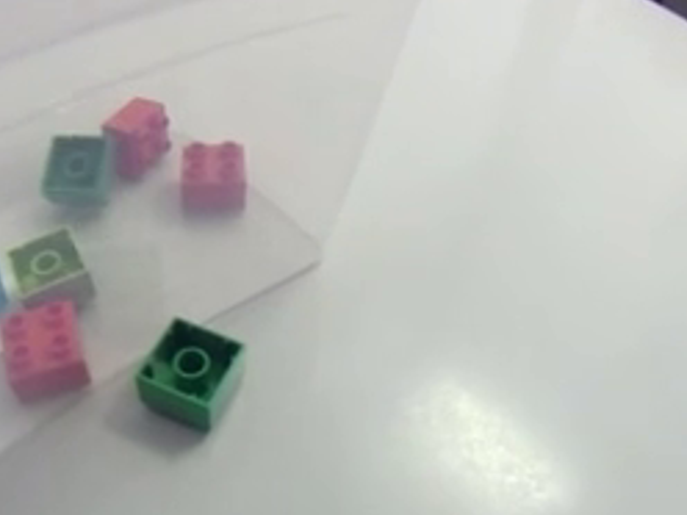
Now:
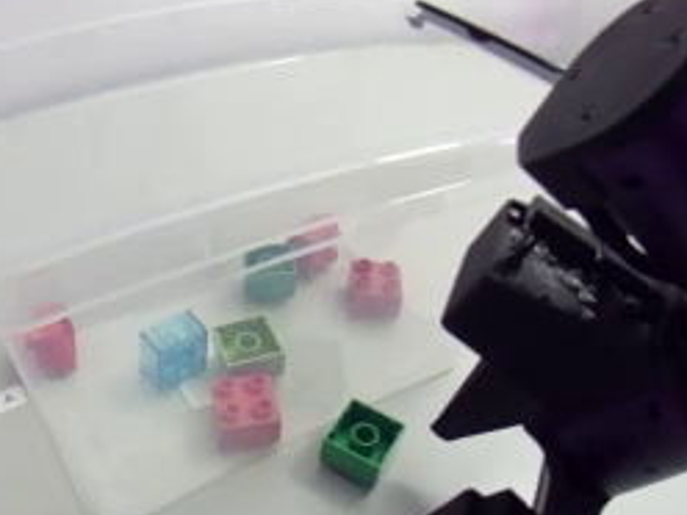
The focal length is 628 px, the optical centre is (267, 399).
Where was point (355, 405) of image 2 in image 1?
[179, 326]
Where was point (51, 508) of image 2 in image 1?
out of view
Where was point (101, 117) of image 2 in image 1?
out of view
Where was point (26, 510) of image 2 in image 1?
out of view
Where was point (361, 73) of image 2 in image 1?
out of view
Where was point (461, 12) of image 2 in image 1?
out of view
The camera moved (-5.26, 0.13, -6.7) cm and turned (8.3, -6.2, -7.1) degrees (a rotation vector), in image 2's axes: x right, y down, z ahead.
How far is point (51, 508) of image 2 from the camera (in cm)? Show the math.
Match in image 1: out of view, so can't triangulate
Depth ≈ 29.6 cm
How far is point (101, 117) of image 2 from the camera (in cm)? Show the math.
Match in image 1: out of view, so can't triangulate
Depth ≈ 28.9 cm
